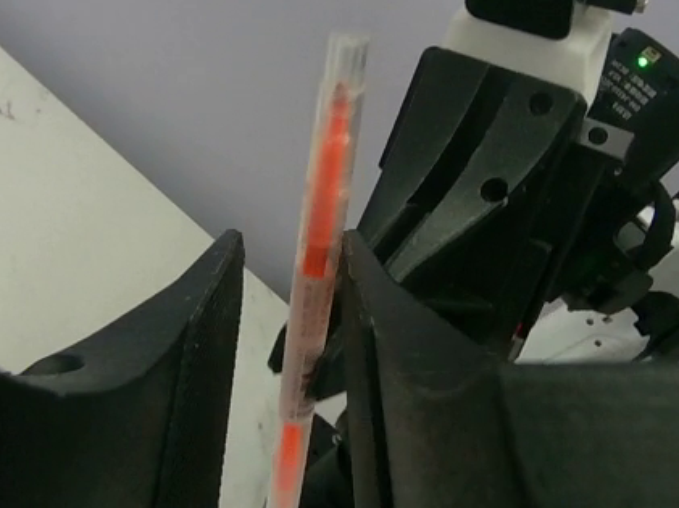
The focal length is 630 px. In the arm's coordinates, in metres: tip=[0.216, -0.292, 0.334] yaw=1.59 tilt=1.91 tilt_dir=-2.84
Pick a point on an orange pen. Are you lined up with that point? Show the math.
Orange pen: pixel (326, 200)
Going straight down, the gripper lands at: (284, 273)
Gap right in the picture ~ -0.006 m (measured in the arm's xy plane; from this camera angle, the point appears right of the landing spot)
Gap up in the picture ~ -0.004 m
Picture right, in the arm's axes = (cos(yaw), sin(yaw)) = (cos(1.59), sin(1.59)) = (-0.019, 1.000)
Picture up, in the arm's axes = (-sin(yaw), cos(yaw)) = (-1.000, -0.019)
Move = gap right * picture right + gap up * picture up = -0.006 * (-0.019, 1.000) + (-0.004) * (-1.000, -0.019) = (0.004, -0.006) m
Target = tip + move = (0.216, -0.292) + (0.004, -0.006) = (0.220, -0.298) m
Length of the move = sqrt(0.004**2 + (-0.006)**2) = 0.007 m
Lined up (within 0.02 m)? 0.007 < 0.02, so yes
